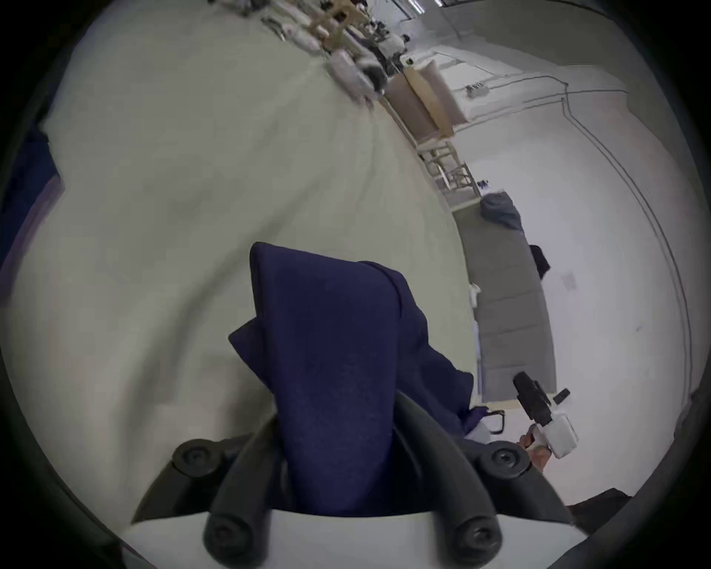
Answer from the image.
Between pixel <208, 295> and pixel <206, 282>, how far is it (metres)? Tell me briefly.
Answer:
Just about 0.007 m.
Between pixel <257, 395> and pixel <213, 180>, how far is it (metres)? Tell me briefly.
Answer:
Just about 0.143 m.
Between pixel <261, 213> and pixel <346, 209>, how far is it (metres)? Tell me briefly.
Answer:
Just about 0.110 m.
